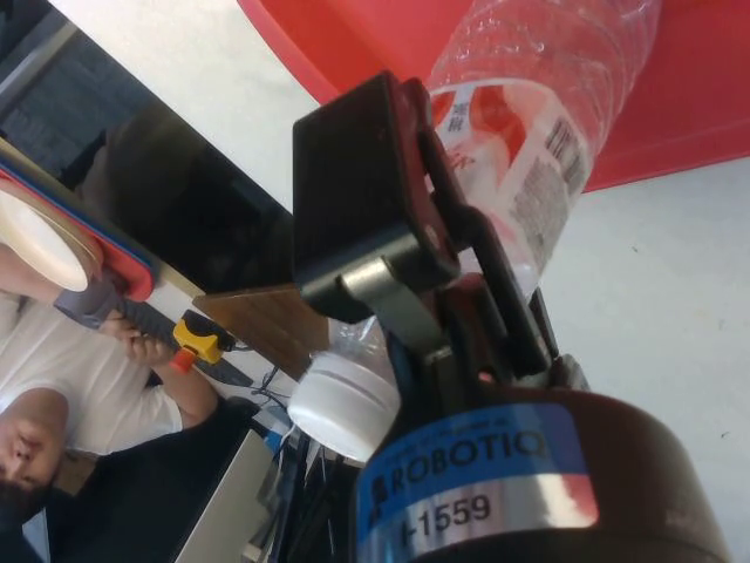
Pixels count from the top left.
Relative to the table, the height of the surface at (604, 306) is 0.0 centimeters.
